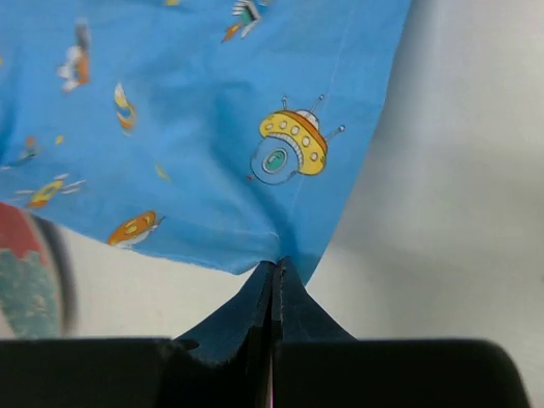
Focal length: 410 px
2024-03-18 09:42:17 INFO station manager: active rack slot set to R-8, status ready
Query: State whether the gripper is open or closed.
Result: The gripper is closed, with its fingertips together.
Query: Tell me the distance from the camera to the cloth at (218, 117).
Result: Approx. 220 mm.
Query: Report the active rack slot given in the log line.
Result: R-8
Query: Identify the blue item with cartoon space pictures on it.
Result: It is a piece of printed cloth.
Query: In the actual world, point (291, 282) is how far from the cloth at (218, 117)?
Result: Approx. 130 mm.
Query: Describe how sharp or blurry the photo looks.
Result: The photo is somewhat soft, with blur toward the left side.
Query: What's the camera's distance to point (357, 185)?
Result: Approx. 216 mm.
